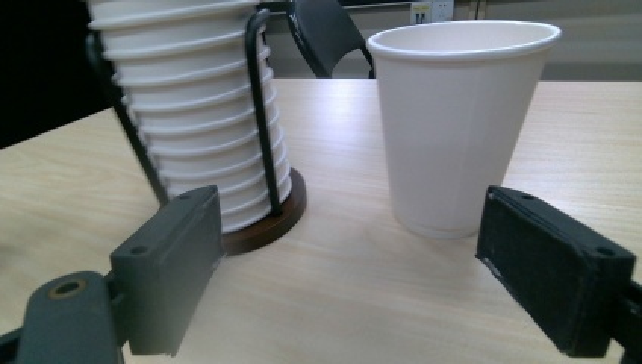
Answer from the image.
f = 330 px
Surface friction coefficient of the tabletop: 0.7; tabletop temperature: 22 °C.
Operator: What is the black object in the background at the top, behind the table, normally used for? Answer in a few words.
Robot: Sitting on.
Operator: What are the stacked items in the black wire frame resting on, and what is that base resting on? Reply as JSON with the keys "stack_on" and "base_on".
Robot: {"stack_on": "round brown base", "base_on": "table"}
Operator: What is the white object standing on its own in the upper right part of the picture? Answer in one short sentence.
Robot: It is a plain white cup.
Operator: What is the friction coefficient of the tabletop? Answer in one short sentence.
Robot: The friction coefficient of the tabletop is 0.7.
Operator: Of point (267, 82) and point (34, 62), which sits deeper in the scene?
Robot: Point (34, 62)
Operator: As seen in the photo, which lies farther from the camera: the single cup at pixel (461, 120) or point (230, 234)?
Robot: Point (230, 234)
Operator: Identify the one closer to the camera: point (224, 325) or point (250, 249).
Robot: Point (224, 325)
